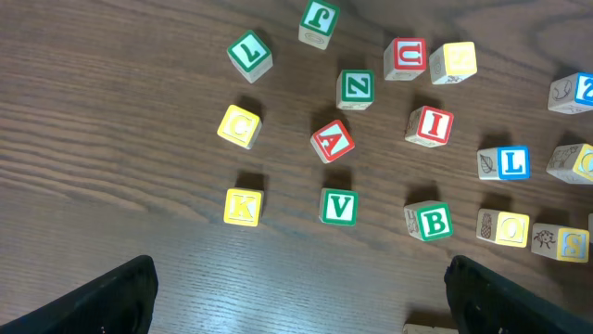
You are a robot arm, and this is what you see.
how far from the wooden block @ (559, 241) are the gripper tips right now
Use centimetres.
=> Around 30 centimetres, I'd say.
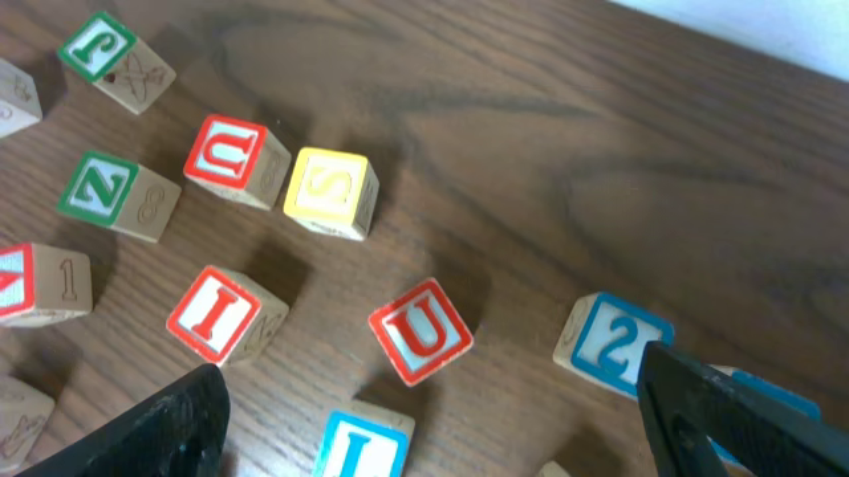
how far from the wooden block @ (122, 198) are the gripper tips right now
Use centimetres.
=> Around 16 centimetres, I'd say.
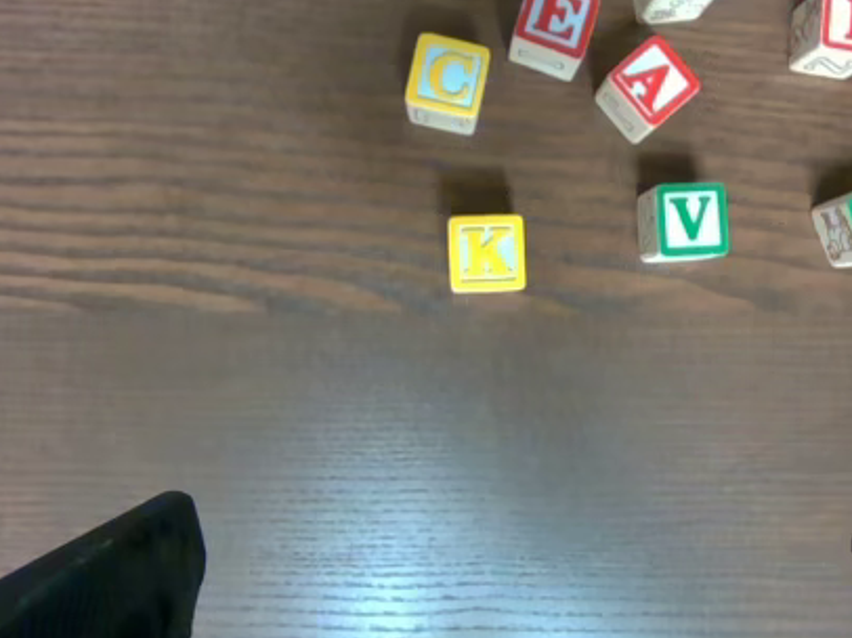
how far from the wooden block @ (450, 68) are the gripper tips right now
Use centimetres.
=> Around 22 centimetres, I'd say.
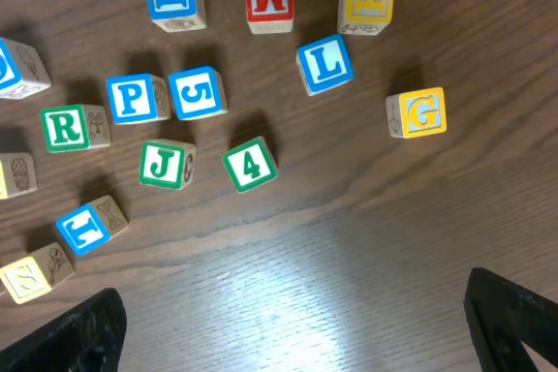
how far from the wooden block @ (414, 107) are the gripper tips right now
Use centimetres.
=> Around 18 centimetres, I'd say.
